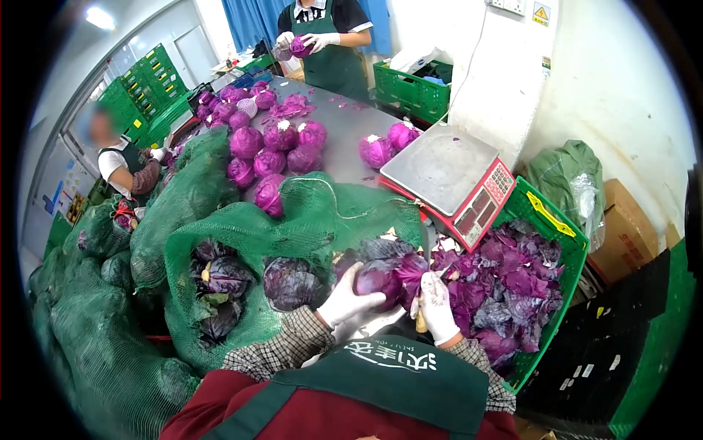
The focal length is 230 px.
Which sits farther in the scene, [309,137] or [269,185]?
[309,137]

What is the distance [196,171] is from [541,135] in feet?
5.87

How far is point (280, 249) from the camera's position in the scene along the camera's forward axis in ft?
1.48

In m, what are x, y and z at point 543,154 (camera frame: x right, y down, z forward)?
(0.974, -0.356, 0.853)

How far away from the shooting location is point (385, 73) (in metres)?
1.27

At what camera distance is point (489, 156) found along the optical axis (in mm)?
534

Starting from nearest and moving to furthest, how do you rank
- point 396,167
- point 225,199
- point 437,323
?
1. point 437,323
2. point 396,167
3. point 225,199

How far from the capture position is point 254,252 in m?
0.50

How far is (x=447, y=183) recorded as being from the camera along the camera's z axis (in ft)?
1.67

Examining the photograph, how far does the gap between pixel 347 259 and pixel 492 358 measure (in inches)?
20.16

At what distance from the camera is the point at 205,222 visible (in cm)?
36.6

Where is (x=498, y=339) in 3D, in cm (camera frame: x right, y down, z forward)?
(38.5, 32.5, 47.3)

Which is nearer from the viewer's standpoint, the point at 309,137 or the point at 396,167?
the point at 396,167

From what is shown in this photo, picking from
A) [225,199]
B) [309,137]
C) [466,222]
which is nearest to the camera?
[466,222]

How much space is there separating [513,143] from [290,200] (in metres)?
1.12

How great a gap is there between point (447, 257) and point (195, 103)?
2036mm

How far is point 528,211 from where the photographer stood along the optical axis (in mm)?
715

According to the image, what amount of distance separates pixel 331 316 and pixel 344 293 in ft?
0.16

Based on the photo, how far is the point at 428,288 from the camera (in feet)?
1.19

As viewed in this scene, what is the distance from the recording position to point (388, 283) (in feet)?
1.36

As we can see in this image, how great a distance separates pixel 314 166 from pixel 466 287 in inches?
22.14

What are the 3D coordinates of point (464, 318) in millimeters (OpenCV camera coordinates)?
(273, 253, 502)

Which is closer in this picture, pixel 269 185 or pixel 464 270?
pixel 464 270
